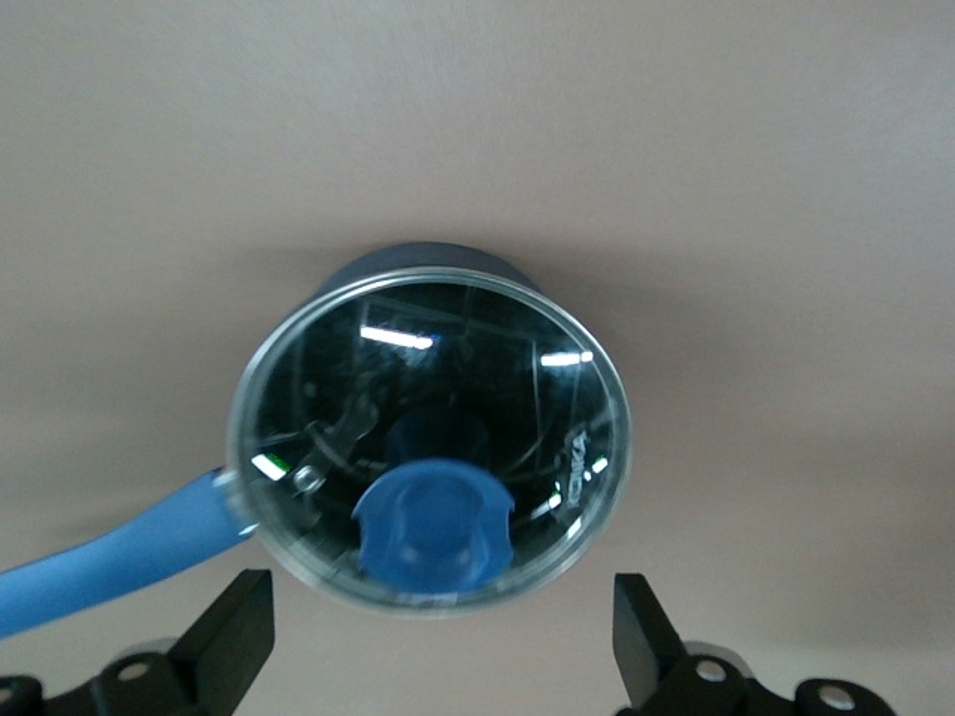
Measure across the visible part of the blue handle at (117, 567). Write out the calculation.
Physical size ~ 2.7 cm
Edge pixels: (102, 536), (129, 591)
Size in the image = sqrt((129 - 102)**2 + (591 - 536)**2) = 61 px
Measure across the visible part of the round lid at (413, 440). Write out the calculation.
Physical size ~ 17.3 cm
Edge pixels: (229, 440), (628, 440)
Size in the image = 628 - 229 = 399 px
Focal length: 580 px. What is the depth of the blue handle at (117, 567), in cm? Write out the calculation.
Distance = focal length * physical size / size in the image = 580 * 2.7 / 61 = 25.7 cm
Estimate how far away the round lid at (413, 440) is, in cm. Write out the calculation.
Distance = focal length * physical size / size in the image = 580 * 17.3 / 399 = 25.1 cm
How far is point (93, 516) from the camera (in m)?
0.34
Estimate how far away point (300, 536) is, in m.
0.27
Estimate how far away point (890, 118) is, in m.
0.30
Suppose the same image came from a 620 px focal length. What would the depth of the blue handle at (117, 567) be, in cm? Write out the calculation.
Distance = focal length * physical size / size in the image = 620 * 2.7 / 61 = 27.4 cm
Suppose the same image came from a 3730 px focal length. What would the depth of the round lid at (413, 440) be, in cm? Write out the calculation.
Distance = focal length * physical size / size in the image = 3730 * 17.3 / 399 = 161.7 cm
